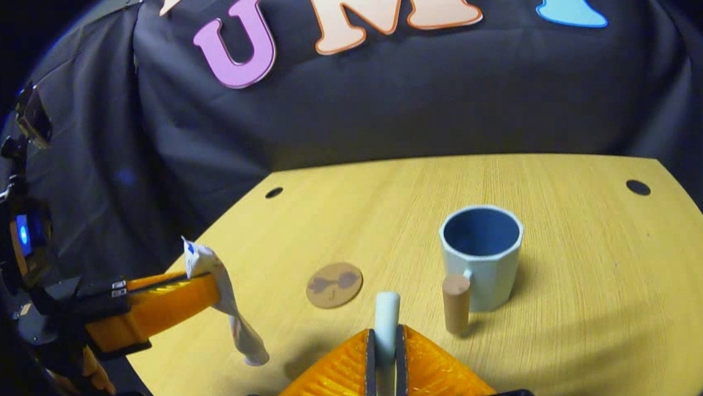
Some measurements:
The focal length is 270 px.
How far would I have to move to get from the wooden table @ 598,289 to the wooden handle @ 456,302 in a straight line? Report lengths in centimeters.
I'd say 20.0 cm.
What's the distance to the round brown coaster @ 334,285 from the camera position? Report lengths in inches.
The depth is 13.3 in.
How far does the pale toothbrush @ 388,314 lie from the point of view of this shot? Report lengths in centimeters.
Around 12.8 cm.
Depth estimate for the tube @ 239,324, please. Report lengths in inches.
The tube @ 239,324 sits about 7.5 in away.
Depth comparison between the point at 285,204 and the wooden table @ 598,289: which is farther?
The point at 285,204 is the more distant one.
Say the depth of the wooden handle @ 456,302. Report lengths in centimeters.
Roughly 17.4 cm.
